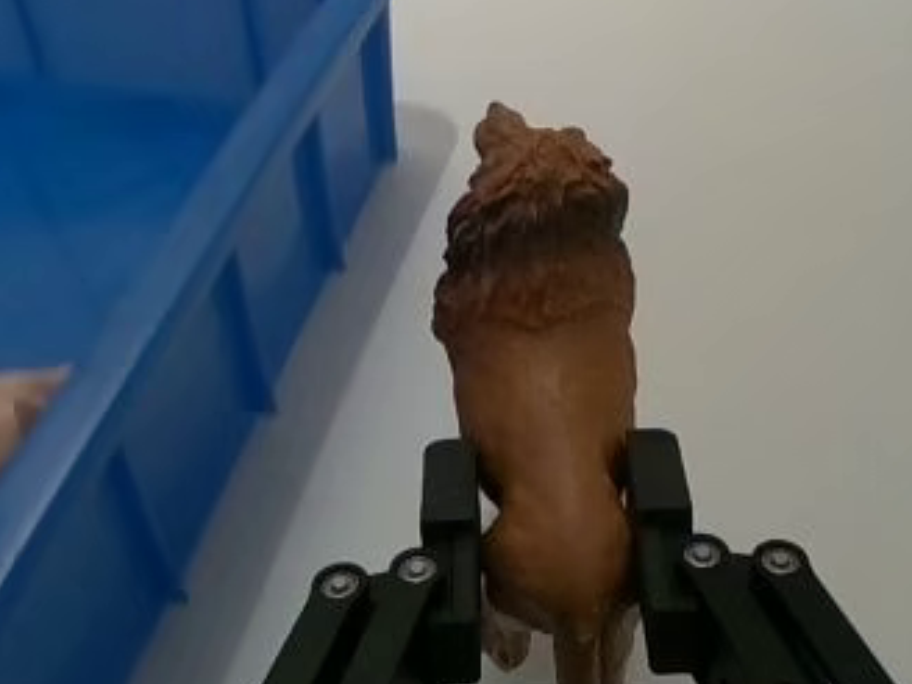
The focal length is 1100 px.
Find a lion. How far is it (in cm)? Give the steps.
Position in the image: (529, 276)
Endpoints: (454, 403), (634, 397)
Apparent size = √((634 − 454)² + (403 − 397)²) = 180 px
Physical size ≈ 2.7 cm
Depth = focal length × physical size / apparent size = 1100 × 2.7 / 180 = 16.5 cm
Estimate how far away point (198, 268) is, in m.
0.187
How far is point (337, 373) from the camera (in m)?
0.261
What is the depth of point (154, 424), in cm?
18.9
